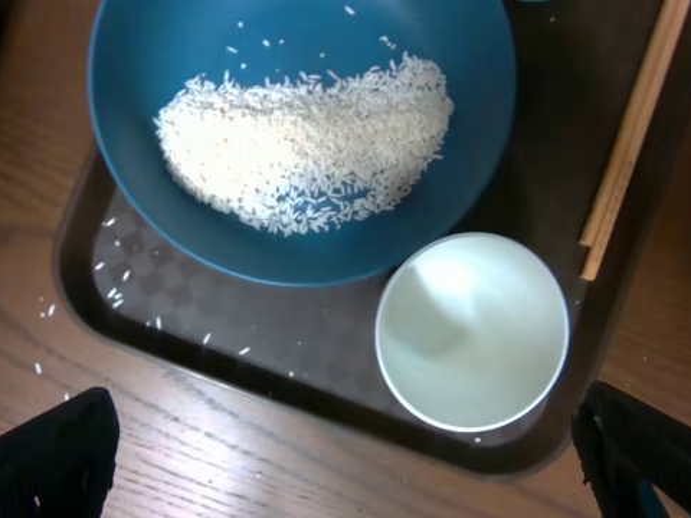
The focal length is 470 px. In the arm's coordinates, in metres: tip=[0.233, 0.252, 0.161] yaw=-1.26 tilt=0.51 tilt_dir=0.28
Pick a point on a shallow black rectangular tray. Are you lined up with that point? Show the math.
Shallow black rectangular tray: pixel (303, 325)
Where the gripper would land: (334, 342)
Error right in the image ~ -0.017 m
Error up in the image ~ 0.009 m
Image right, in the arm's axes = (cos(yaw), sin(yaw)) = (cos(-1.26), sin(-1.26)) = (0.306, -0.952)
Image up, in the arm's axes = (-sin(yaw), cos(yaw)) = (0.952, 0.306)
Move = error right * image right + error up * image up = -0.017 * (0.306, -0.952) + 0.009 * (0.952, 0.306) = (0.003, 0.019) m
Target = tip + move = (0.233, 0.252) + (0.003, 0.019) = (0.236, 0.271) m
Distance to move = sqrt(0.003**2 + 0.019**2) = 0.019 m
Lined up (within 0.02 m)? 0.019 < 0.02, so yes
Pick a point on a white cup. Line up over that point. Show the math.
White cup: pixel (472, 323)
Where the gripper would land: (334, 342)
Error right in the image ~ 0.077 m
Error up in the image ~ 0.011 m
Image right, in the arm's axes = (cos(yaw), sin(yaw)) = (cos(-1.26), sin(-1.26)) = (0.306, -0.952)
Image up, in the arm's axes = (-sin(yaw), cos(yaw)) = (0.952, 0.306)
Move = error right * image right + error up * image up = 0.077 * (0.306, -0.952) + 0.011 * (0.952, 0.306) = (0.034, -0.070) m
Target = tip + move = (0.233, 0.252) + (0.034, -0.070) = (0.267, 0.182) m
Distance to move = sqrt(0.034**2 + (-0.070)**2) = 0.078 m
Lined up before moving (within 0.02 m)? 0.078 >= 0.02, so no
